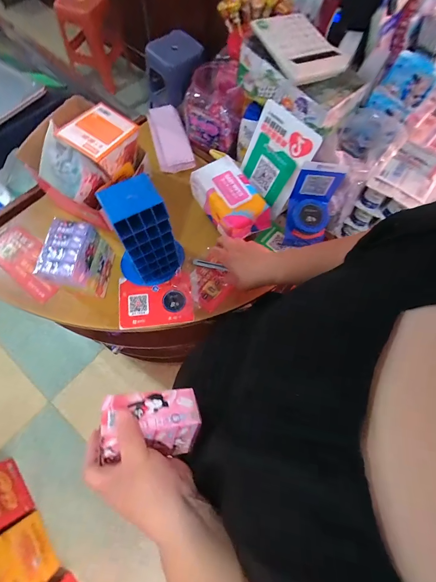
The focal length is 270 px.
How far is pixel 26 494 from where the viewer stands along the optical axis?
1144mm

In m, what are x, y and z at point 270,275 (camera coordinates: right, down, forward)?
(0.097, -0.028, 0.503)

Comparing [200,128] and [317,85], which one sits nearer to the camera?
[317,85]

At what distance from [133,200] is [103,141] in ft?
0.764

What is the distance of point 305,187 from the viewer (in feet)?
1.900

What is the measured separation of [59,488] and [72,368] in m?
0.524

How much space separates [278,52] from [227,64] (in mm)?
229

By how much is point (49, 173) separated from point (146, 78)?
227.0 centimetres

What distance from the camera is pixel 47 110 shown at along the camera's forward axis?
2.215ft

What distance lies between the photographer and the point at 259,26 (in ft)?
1.666

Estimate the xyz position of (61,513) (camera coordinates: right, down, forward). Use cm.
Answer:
(-69.1, 97.9, 119.4)

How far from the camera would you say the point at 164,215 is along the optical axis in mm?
441

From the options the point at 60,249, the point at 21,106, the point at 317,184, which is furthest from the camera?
the point at 21,106

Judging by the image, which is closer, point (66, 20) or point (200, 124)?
point (200, 124)

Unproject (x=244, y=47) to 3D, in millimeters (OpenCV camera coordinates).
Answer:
(51, -467, 520)

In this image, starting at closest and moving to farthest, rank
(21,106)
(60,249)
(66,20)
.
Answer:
1. (60,249)
2. (21,106)
3. (66,20)

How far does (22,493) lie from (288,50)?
5.641 feet

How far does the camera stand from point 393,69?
1.744ft

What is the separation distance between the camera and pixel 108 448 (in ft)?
0.974

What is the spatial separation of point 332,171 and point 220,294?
1.095 ft

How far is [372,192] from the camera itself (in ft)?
2.086

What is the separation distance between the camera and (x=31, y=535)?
41.86 inches

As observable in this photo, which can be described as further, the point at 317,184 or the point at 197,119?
the point at 197,119
